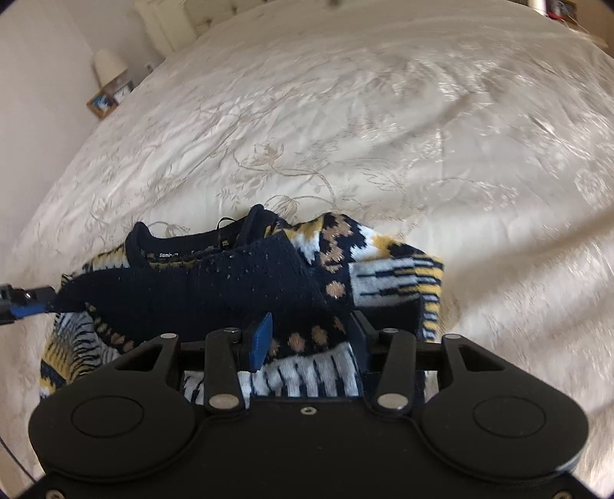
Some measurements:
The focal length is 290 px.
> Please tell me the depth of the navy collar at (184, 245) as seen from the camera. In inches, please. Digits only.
11.0
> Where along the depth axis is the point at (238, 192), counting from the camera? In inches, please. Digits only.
11.8
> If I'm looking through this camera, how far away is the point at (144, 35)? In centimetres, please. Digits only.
116.6
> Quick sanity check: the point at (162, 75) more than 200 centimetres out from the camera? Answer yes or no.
No.
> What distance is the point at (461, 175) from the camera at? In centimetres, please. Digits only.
23.0
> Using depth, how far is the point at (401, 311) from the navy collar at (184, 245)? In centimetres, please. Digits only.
22.4
